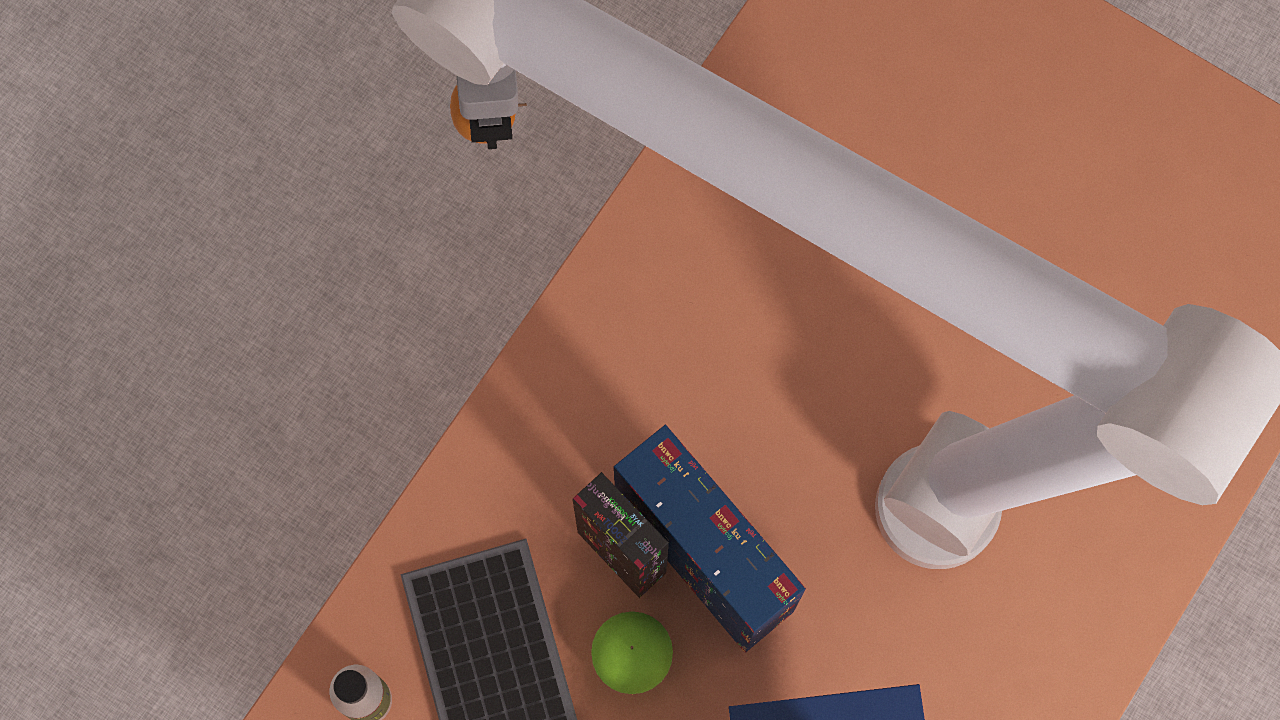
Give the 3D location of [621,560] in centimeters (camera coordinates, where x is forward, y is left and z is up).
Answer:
(201.9, 1.7, -18.9)

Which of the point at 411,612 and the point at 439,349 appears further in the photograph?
the point at 439,349

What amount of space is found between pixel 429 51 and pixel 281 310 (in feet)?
4.000

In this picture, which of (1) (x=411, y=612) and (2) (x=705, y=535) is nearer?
(2) (x=705, y=535)

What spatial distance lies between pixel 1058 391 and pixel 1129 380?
747 millimetres

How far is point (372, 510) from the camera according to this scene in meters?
2.783

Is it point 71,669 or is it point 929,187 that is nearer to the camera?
point 929,187

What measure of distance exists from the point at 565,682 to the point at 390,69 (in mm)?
1131

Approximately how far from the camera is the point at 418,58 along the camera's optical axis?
115.76 inches

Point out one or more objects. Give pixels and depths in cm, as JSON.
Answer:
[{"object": "bottle", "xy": [360, 693], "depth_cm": 197.9}]

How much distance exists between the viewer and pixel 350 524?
277.9 centimetres

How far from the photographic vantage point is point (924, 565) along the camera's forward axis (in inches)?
83.80

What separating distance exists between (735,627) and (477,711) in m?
0.268

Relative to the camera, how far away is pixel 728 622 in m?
2.069

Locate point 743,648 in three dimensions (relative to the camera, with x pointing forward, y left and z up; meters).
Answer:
(2.108, -0.102, -0.284)

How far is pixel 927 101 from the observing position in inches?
89.31

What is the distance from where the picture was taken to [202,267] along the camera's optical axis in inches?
112.80

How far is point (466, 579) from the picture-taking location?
2.124 m
